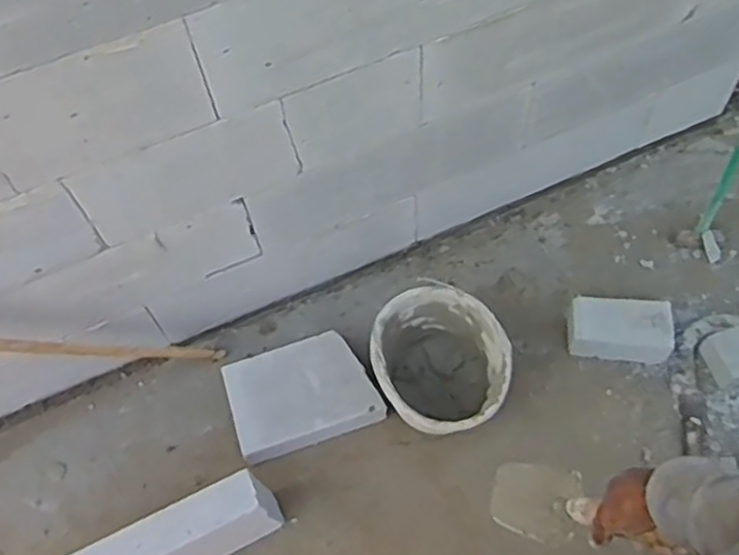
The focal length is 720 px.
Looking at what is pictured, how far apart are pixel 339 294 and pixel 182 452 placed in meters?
0.495

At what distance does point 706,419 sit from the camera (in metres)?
1.492

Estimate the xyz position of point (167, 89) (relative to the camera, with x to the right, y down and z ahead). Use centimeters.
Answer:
(-29.4, -27.4, 103.8)

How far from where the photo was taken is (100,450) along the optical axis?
1.538m

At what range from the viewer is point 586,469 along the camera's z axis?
1472 mm

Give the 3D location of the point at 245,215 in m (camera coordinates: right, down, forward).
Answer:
(-0.235, -0.119, 1.361)

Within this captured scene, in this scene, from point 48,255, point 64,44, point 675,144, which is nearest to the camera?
point 64,44

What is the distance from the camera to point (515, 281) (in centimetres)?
168.4

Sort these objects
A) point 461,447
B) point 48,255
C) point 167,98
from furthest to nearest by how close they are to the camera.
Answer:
point 461,447, point 48,255, point 167,98

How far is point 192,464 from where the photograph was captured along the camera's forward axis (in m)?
1.532

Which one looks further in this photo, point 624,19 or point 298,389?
point 298,389

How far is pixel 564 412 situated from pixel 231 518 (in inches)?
28.58

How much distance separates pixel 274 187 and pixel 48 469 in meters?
0.792

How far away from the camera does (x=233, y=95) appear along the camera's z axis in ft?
3.619

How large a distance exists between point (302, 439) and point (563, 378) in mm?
573

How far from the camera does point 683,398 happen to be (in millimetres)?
1515

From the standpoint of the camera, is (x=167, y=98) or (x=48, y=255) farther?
(x=48, y=255)

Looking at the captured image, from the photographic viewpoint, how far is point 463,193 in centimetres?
163.8

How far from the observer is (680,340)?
158.5cm

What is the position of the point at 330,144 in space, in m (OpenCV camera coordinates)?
(-0.071, -0.239, 1.292)

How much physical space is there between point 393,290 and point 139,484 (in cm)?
69.6

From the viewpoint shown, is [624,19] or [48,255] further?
[624,19]

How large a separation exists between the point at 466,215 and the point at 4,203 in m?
1.022
